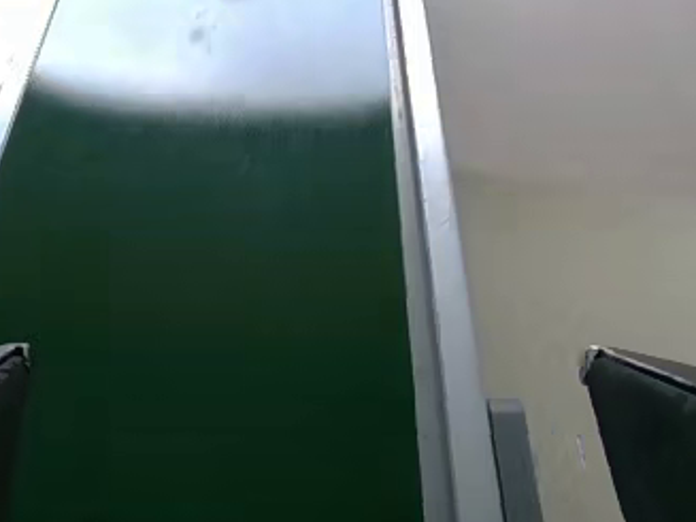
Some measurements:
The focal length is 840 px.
(1) I want to know how far the spot at [348, 461] is from the camera. [millimetres] Just the number.
Solution: 121
(2) I want to know how far the spot at [243, 15] is from the camera. [millimetres] Just the number.
Solution: 190
(3) I want to know how far the spot at [413, 88] is from the camera. [millimetres] Just the number.
Solution: 170
(4) I want to know how far the spot at [671, 416] is from the camera. [millimetres] Just the number.
Solution: 89
(5) I want to know how far the spot at [407, 71] is from the camera. [millimetres] Just the number.
Solution: 174
(6) I want to know how far the spot at [330, 410] is from the camera. [millimetres] Just the number.
Solution: 127
